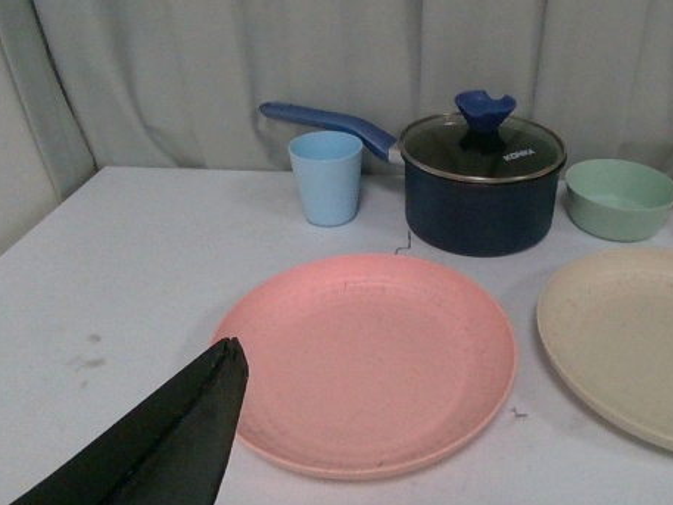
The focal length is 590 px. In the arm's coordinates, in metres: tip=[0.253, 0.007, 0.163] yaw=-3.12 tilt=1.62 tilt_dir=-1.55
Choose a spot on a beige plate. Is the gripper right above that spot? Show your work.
Beige plate: at (636, 323)
Where the gripper would land: below the picture
Error right in the picture ≈ 0.184 m
Error up in the picture ≈ 0.317 m
Picture right, in the arm's axes = (cos(yaw), sin(yaw)) = (cos(-3.12), sin(-3.12)) = (-1.000, -0.022)
Picture up, in the arm's axes = (-sin(yaw), cos(yaw)) = (0.022, -1.000)
Move = error right × picture right + error up × picture up = 0.184 × (-1.000, -0.022) + 0.317 × (0.022, -1.000) = (-0.177, -0.321) m
Goal = tip + move = (0.253, 0.007) + (-0.177, -0.321) = (0.076, -0.314) m
Length of the move = √((-0.177)² + (-0.321)²) = 0.367 m
Lined up (within 0.02 m)? 0.367 ≥ 0.02, so no
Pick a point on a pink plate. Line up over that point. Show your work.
Pink plate: at (382, 358)
Where the gripper would land: below the picture
Error right in the picture ≈ -0.028 m
Error up in the picture ≈ 0.274 m
Picture right, in the arm's axes = (cos(yaw), sin(yaw)) = (cos(-3.12), sin(-3.12)) = (-1.000, -0.022)
Picture up, in the arm's axes = (-sin(yaw), cos(yaw)) = (0.022, -1.000)
Move = error right × picture right + error up × picture up = -0.028 × (-1.000, -0.022) + 0.274 × (0.022, -1.000) = (0.034, -0.273) m
Goal = tip + move = (0.253, 0.007) + (0.034, -0.273) = (0.287, -0.266) m
Length of the move = √(0.034² + (-0.273)²) = 0.275 m
Already lined up (within 0.02 m)? 0.275 ≥ 0.02, so no
